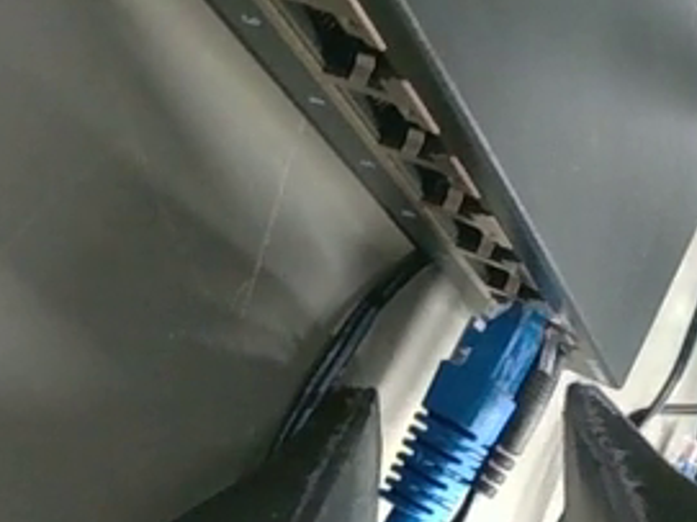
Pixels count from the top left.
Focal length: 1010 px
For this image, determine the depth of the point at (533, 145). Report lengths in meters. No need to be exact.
~0.10m.
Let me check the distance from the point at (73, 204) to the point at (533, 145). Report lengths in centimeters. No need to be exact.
~5cm.
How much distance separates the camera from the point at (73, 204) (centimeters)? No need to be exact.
~9cm.
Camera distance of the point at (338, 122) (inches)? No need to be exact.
~4in.
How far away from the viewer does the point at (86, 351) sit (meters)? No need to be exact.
~0.10m.
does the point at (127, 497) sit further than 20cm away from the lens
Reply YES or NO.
NO.
